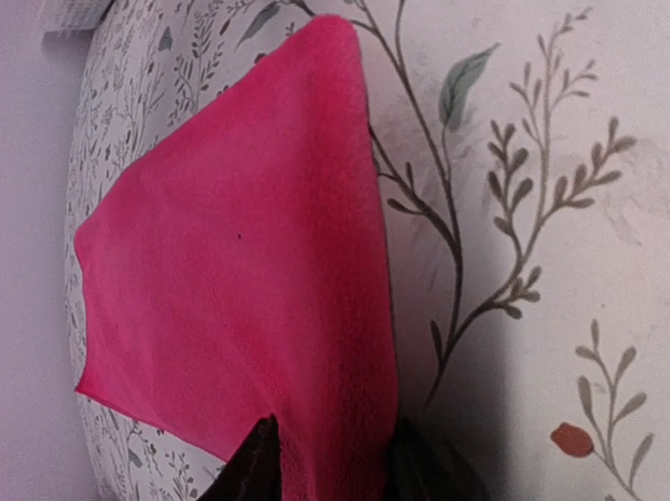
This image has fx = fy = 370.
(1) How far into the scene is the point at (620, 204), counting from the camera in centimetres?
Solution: 6.2 cm
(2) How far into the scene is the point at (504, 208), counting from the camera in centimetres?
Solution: 7.9 cm
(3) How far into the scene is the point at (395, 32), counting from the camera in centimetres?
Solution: 9.8 cm
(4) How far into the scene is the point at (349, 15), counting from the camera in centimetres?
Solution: 11.0 cm
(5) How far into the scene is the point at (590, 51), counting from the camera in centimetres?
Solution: 6.3 cm
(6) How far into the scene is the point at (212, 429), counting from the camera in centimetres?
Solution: 14.0 cm
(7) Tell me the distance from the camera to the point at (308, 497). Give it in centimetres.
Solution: 9.7 cm
